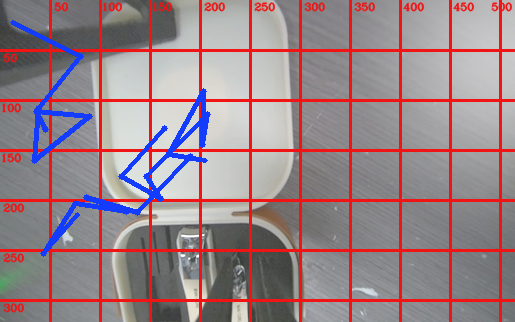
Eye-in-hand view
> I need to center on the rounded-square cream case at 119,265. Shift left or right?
left
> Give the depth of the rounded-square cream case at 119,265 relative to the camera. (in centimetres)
approximately 10 centimeters
